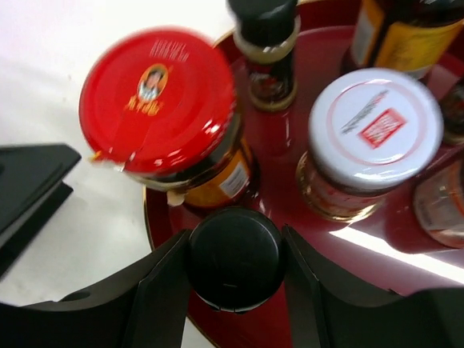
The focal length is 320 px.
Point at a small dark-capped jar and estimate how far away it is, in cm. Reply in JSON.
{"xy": [268, 23], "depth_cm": 17.2}
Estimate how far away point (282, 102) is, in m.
0.253
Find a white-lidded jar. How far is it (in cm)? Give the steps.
Position in the image: (377, 130)
Edge pixels: (322, 93), (400, 183)
Apparent size = √((400 - 322)² + (183 - 93)²) = 119 px
Actual size ≈ 5.9 cm
Distance from the camera = focal length × actual size / apparent size = 320 × 5.9 / 119 = 15.9 cm
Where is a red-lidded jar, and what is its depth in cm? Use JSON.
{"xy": [160, 118], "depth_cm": 12.2}
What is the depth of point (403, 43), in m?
0.174
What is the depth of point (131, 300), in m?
0.072
